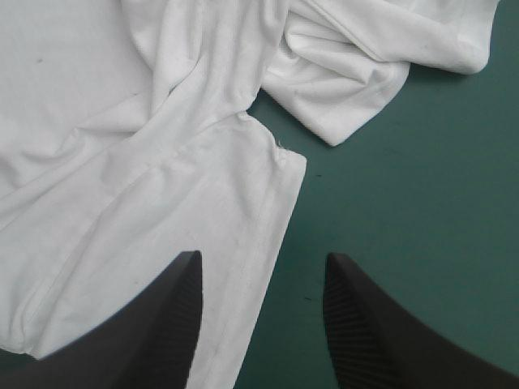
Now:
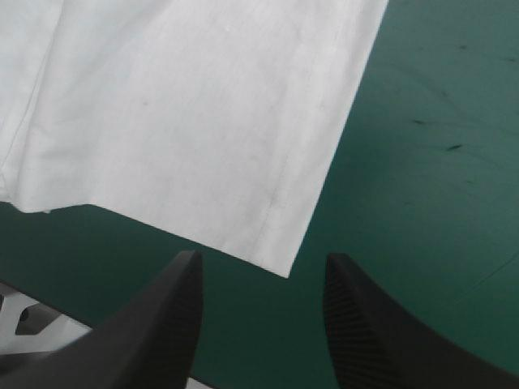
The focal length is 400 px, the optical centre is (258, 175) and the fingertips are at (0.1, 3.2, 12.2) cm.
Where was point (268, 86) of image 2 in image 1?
[218, 273]
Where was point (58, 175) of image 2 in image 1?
[70, 332]
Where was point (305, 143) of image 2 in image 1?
[239, 311]
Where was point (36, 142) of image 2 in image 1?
[60, 309]
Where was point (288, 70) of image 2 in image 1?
[230, 264]
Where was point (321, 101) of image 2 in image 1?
[249, 284]
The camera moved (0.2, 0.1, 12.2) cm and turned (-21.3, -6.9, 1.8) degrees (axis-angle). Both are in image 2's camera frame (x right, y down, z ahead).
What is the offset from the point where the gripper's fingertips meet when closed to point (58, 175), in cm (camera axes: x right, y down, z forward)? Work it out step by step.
In image 1: (70, 332)
Lens distortion: small
Without the rotation = (70, 332) rotated by (21.3, 6.9, -1.8) degrees = (139, 177)
Shift in x = 139 - 58 = 81 px
Pixels from centre = 139 - 258 = -119 px
Depth = (focal length * move right - pixels from centre * move ahead) / shift = (400 * 0.2 - (-119) * 12.2) / 81 = (80 - (-1451.8)) / 81 = 1531.8 / 81 = 18.9 cm
Right of the camera = (x - centre x) * depth / focal length = (58 - 258) * 18.9 / 400 = -9.4 cm
Down from the camera = (y - centre y) * depth / focal length = (175 - 175) * 18.9 / 400 = 0.0 cm
Offset = (right, down, depth) - fingertips = (-9.4, 0.0, 18.9) - (0.1, 3.2, 12.2) = (-9.5, -3.2, 6.7) cm
Between the fingers? no
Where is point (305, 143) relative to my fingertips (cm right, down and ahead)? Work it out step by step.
In image 1: (239, 311)
Lens distortion: small
Without the rotation = (239, 311) rotated by (21.3, 6.9, -1.8) degrees = (289, 157)
Shift in x = 289 - 305 = -16 px
Pixels from centre = 289 - 258 = 31 px
Depth = (focal length * move right - pixels from centre * move ahead) / shift = (400 * 0.2 - 31 * 12.2) / (-16) = (80 - 378.2) / (-16) = -298.2 / (-16) = 18.6 cm
Right of the camera = (x - centre x) * depth / focal length = (305 - 258) * 18.6 / 400 = 2.2 cm
Down from the camera = (y - centre y) * depth / focal length = (143 - 175) * 18.6 / 400 = -1.5 cm
Offset = (right, down, depth) - fingertips = (2.2, -1.5, 18.6) - (0.1, 3.2, 12.2) = (2.1, -4.7, 6.4) cm
Between the fingers? no
